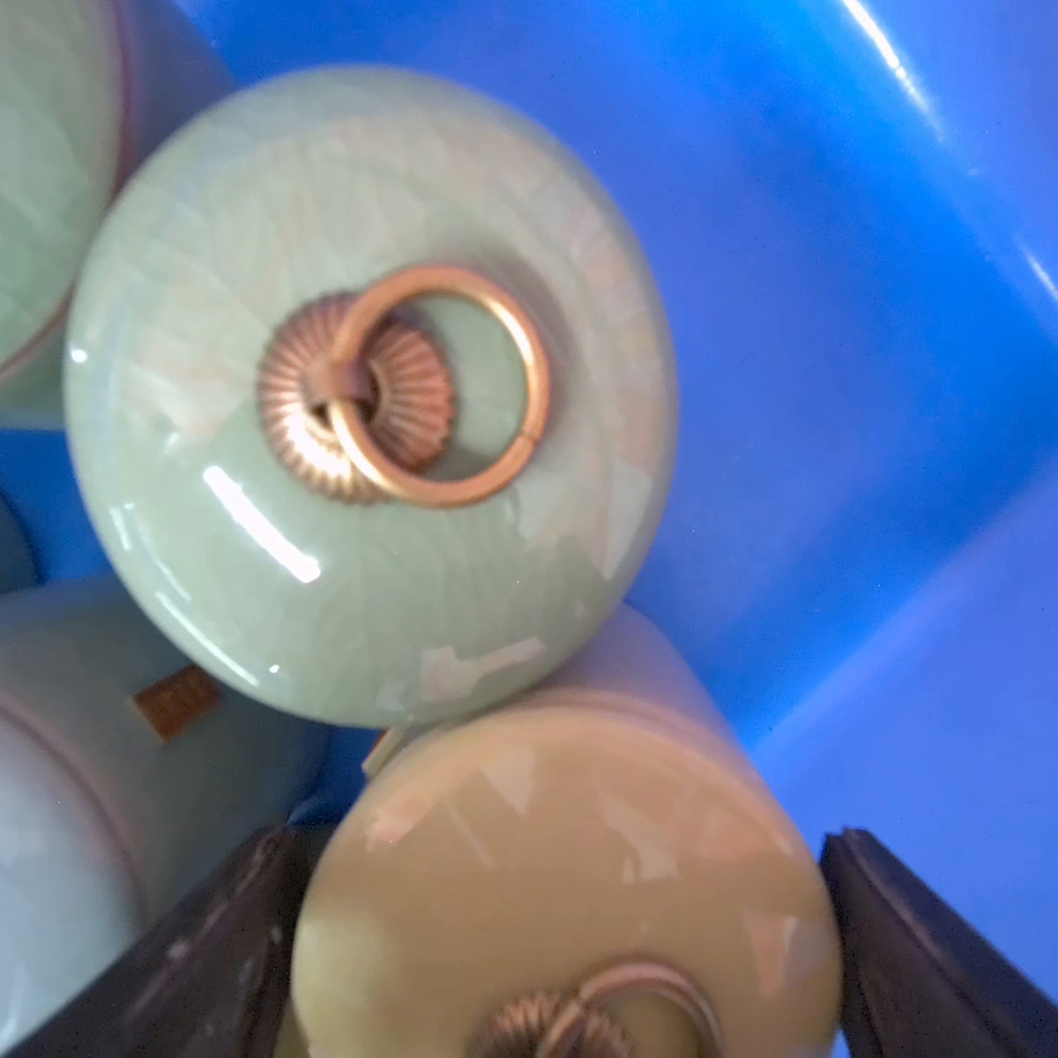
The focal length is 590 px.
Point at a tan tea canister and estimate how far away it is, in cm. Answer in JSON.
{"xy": [558, 914], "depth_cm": 6.8}
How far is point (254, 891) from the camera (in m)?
0.08
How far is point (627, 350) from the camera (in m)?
0.08
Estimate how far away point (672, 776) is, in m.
0.07
